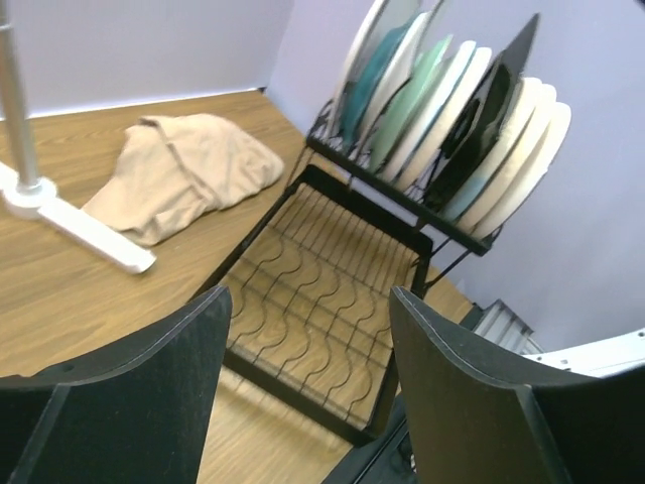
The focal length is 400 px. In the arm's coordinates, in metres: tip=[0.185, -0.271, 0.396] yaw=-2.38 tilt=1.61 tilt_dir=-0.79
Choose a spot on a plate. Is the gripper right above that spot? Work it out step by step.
Plate: pixel (536, 165)
Where the gripper would land: below the picture
Error right in the picture ≈ 0.265 m
Error up in the picture ≈ 0.262 m
Picture right, in the arm's axes = (cos(yaw), sin(yaw)) = (cos(-2.38), sin(-2.38)) = (-0.724, -0.690)
Picture up, in the arm's axes = (-sin(yaw), cos(yaw)) = (0.690, -0.724)
Move = error right × picture right + error up × picture up = 0.265 × (-0.724, -0.690) + 0.262 × (0.690, -0.724) = (-0.011, -0.373) m
New position = tip + move = (0.185, -0.271) + (-0.011, -0.373) = (0.174, -0.644) m
Distance to move = √((-0.011)² + (-0.373)²) = 0.373 m
Lined up (within 0.02 m)? 0.373 ≥ 0.02, so no
